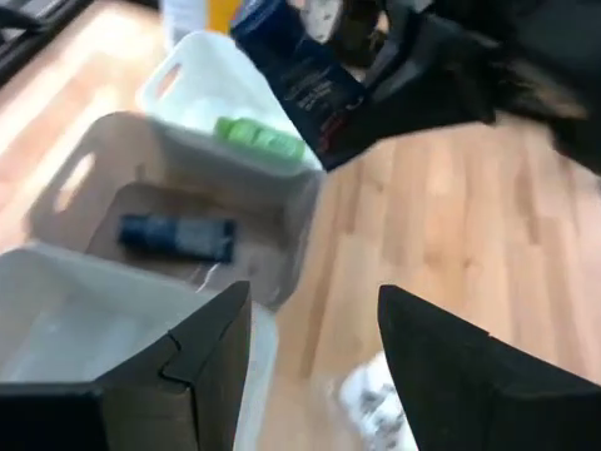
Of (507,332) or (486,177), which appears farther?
(486,177)

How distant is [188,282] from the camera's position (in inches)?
13.87

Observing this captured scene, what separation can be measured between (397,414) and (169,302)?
0.619 feet

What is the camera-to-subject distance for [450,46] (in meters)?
0.18

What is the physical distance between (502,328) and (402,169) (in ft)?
0.66

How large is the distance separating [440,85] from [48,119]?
0.41 metres

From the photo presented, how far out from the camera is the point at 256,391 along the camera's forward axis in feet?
0.84

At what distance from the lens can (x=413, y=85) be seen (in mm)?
199

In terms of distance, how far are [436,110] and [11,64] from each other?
476 mm

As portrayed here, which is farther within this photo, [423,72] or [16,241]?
[16,241]

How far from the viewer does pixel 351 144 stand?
22.3cm

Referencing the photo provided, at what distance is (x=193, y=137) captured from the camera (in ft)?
1.17

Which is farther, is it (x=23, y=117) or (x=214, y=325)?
(x=23, y=117)

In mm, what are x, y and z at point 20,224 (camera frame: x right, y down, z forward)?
(-253, -1, 351)

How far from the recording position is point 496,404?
0.06 meters

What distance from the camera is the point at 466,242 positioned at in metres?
0.44

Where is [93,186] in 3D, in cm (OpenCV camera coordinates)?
(-18.0, -3.4, 34.2)
